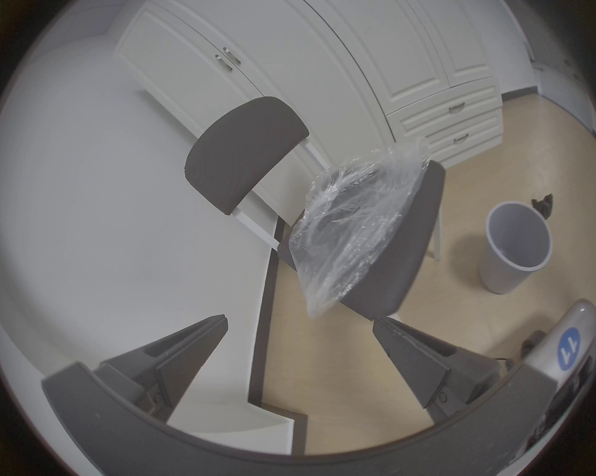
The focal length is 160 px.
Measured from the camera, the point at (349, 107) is 22 in away.
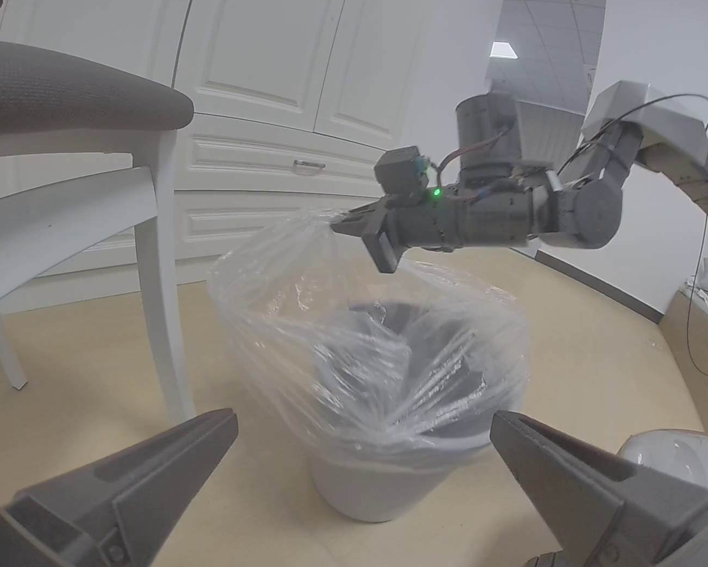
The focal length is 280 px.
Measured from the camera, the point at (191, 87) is 19 in away.
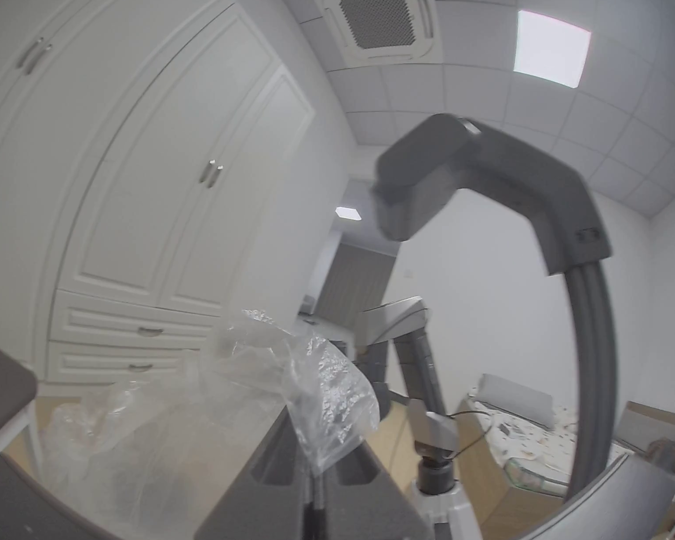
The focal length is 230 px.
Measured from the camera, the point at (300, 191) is 87 in away.
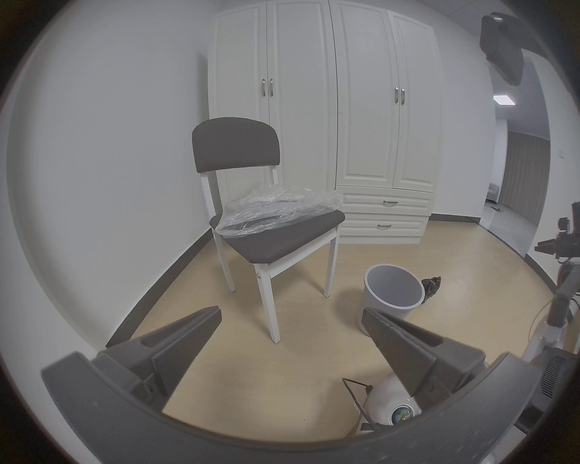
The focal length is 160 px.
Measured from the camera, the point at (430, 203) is 36 in away.
